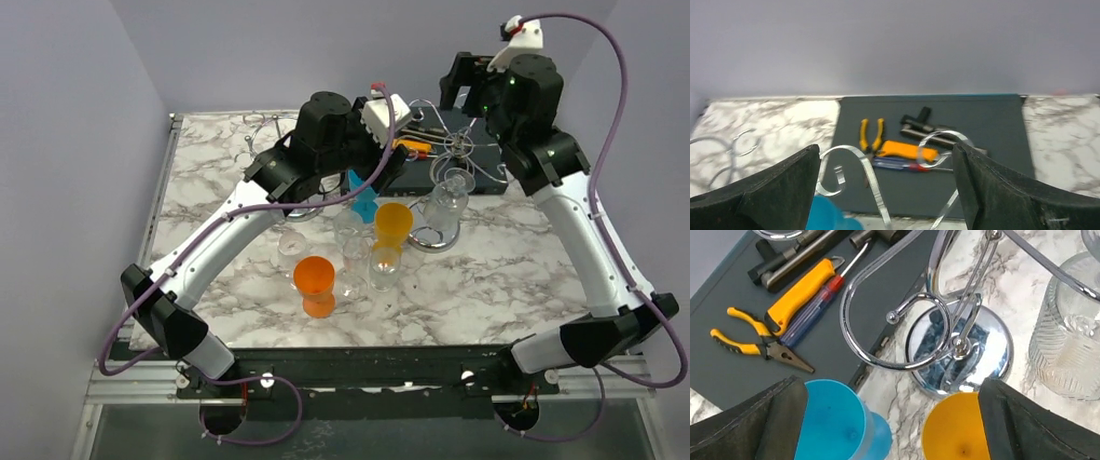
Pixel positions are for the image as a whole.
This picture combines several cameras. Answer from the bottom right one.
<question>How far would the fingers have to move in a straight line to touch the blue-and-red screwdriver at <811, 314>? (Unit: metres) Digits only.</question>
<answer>0.367</answer>
